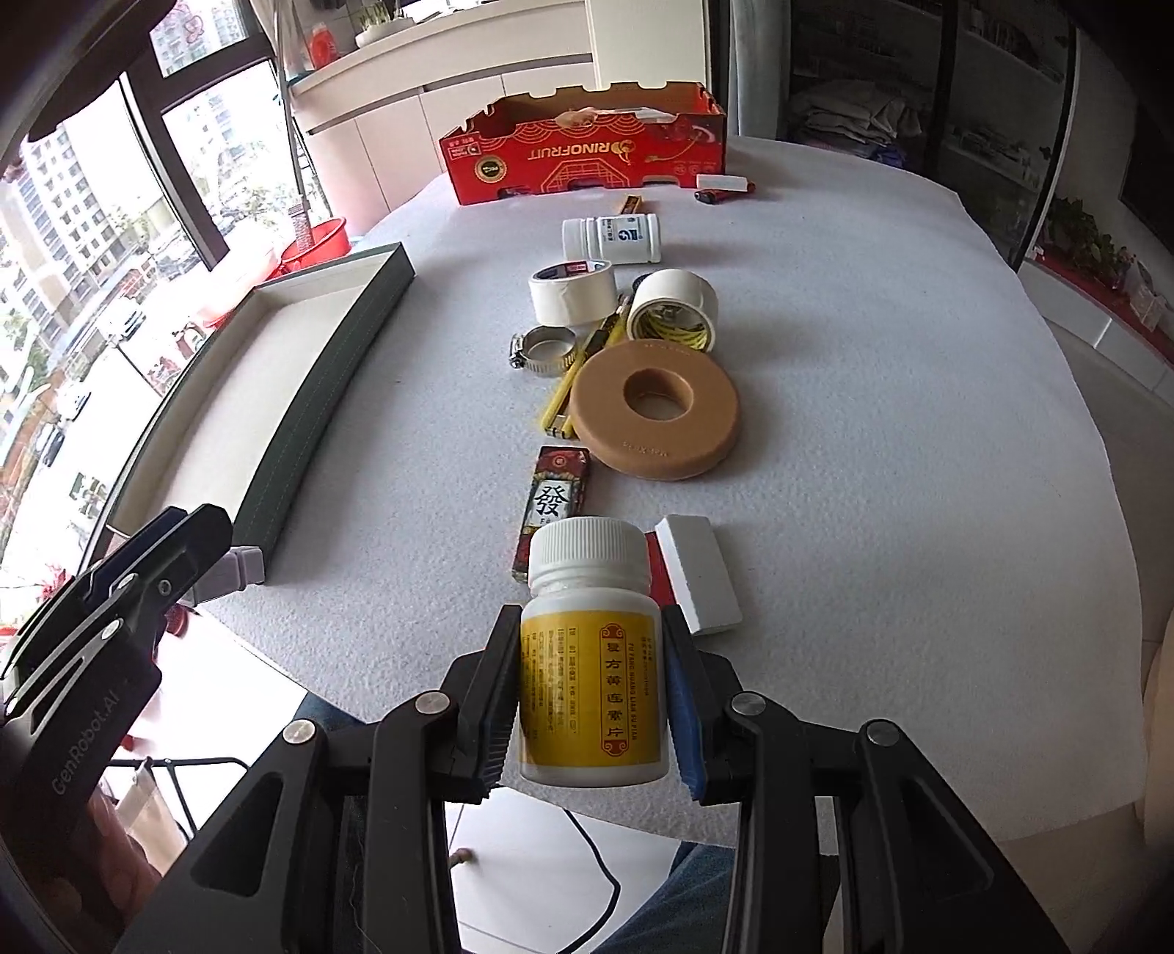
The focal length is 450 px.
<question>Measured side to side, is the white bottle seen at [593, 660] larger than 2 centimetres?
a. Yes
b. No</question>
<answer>a.</answer>
